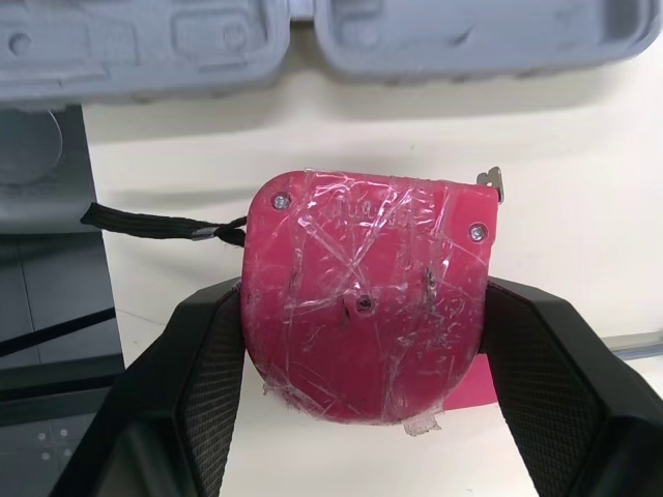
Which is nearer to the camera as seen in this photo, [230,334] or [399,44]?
[230,334]

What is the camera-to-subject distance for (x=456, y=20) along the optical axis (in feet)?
0.483

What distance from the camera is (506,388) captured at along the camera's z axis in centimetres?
8.7

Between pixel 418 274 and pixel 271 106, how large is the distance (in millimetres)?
96

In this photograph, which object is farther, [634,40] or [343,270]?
[634,40]

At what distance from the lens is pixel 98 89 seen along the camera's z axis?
12.3 centimetres

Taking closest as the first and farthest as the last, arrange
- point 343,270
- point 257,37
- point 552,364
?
point 552,364, point 343,270, point 257,37

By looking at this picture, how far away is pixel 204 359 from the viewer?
0.220 feet

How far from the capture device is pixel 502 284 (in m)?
0.094

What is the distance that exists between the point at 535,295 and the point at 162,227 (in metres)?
0.119

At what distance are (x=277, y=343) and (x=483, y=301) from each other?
0.047 meters

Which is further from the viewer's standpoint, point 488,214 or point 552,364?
point 488,214

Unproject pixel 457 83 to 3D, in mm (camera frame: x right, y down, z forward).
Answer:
(49, -66, 160)

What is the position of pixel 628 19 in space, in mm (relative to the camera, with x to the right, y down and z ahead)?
(104, -82, 142)

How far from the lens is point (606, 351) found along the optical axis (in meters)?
0.066

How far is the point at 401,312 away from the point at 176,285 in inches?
3.88

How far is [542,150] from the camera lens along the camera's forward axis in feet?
0.536

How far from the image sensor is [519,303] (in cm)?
8.2

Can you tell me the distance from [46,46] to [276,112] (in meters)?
0.079

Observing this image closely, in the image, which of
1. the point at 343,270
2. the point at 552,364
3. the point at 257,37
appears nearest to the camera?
the point at 552,364

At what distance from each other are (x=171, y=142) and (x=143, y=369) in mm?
109

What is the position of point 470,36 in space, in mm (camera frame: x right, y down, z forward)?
(48, -75, 140)

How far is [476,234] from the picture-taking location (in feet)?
0.300
